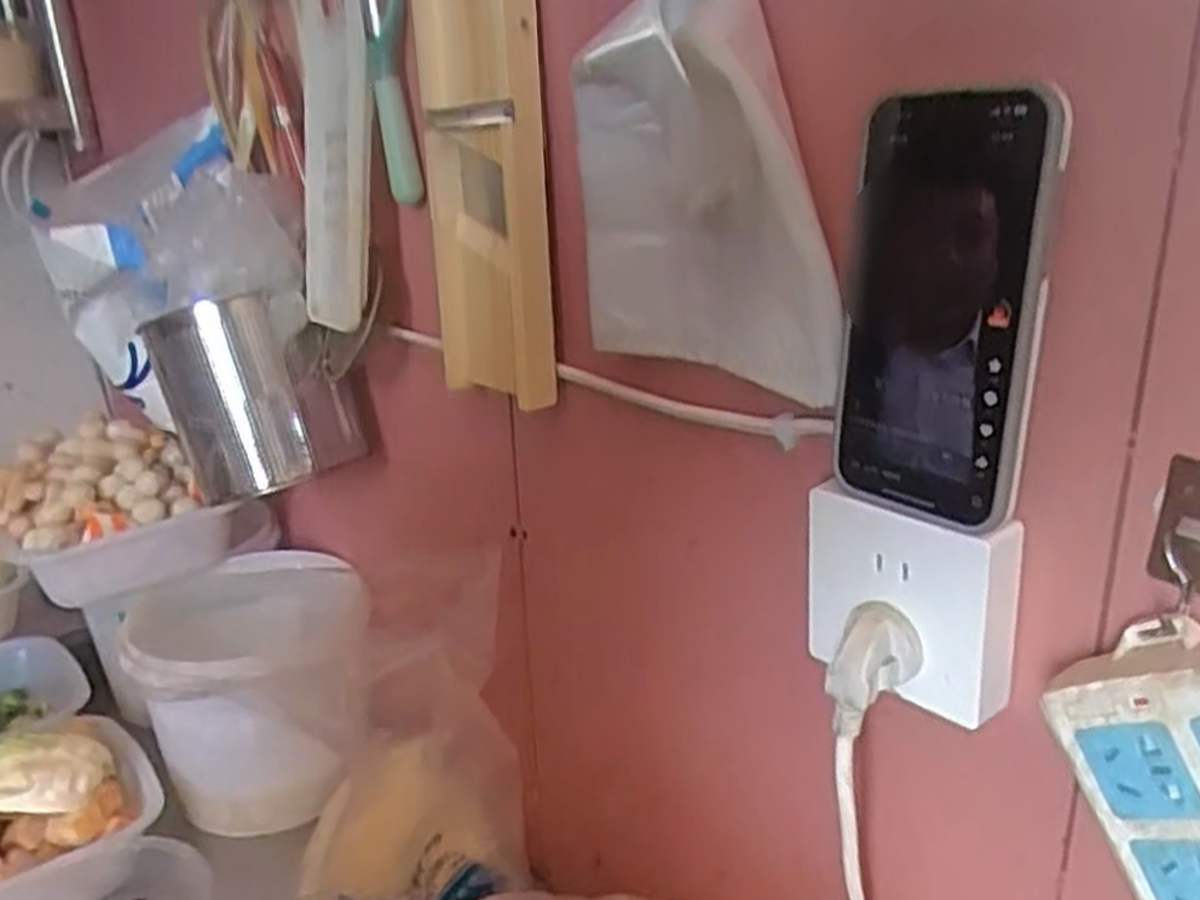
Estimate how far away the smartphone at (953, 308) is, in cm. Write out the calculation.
Edges: (987, 85), (922, 518)
Physical span across the line of sight ≈ 17.1 cm
Span in pixels = √((987 - 922)² + (518 - 85)²) = 438 px
Focal length ≈ 960 px
Distance from the camera = focal length · physical span / span in pixels = 960 · 17.1 / 438 = 37.5 cm
